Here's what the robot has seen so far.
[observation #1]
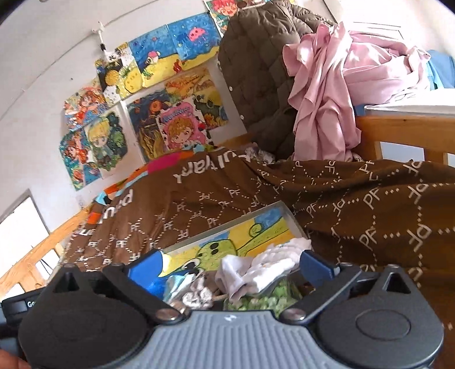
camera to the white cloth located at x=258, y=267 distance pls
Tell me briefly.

Close to 0.277 m.

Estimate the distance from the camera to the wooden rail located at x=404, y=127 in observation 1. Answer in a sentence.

I'd say 0.288 m.

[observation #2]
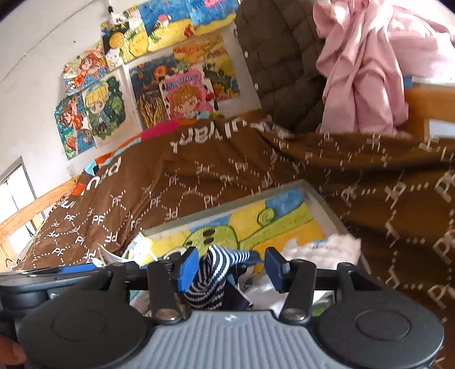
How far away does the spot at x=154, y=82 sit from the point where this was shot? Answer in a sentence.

The depth is 0.987 m.

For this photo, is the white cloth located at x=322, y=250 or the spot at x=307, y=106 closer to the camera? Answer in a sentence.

The white cloth located at x=322, y=250 is nearer.

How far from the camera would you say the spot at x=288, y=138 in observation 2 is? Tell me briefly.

Approximately 0.485 m.

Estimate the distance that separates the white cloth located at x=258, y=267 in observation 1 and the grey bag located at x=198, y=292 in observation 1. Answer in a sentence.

I'd say 0.095 m.

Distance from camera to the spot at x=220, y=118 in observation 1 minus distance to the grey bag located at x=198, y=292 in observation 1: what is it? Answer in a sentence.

My estimate is 0.897 m.

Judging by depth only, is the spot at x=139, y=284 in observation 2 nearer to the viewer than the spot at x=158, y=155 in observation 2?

yes

